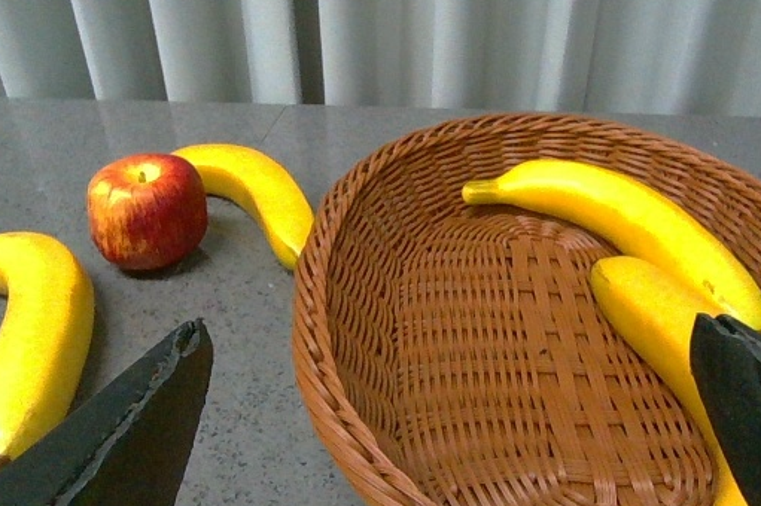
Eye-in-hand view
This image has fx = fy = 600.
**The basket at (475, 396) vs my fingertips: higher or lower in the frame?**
The basket at (475, 396) is lower in the frame.

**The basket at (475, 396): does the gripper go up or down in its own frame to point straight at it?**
Go down.

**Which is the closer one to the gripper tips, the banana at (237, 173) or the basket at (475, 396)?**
The closer one is the basket.

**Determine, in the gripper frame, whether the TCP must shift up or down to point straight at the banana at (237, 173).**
The gripper should go down.

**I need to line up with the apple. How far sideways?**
Looks like 14.9 cm to the left.

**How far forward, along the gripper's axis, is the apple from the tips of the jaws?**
Roughly 22.3 cm ahead of the tips.

